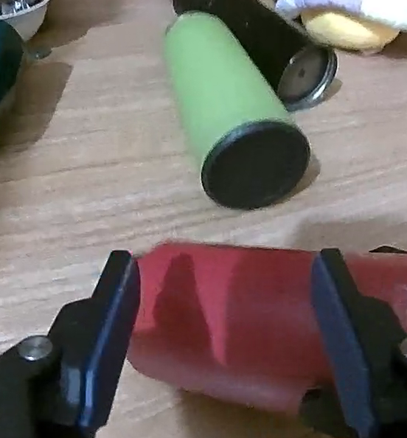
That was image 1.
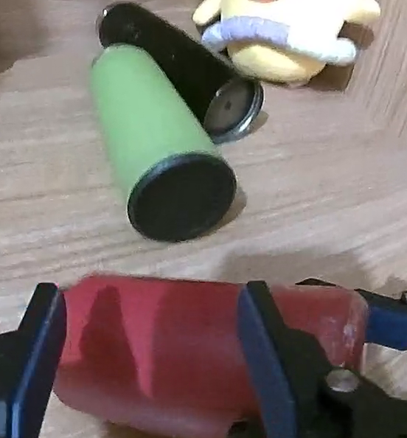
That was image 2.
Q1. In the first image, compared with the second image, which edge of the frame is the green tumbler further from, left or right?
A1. left

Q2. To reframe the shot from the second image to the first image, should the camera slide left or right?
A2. left

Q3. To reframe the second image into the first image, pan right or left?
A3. left

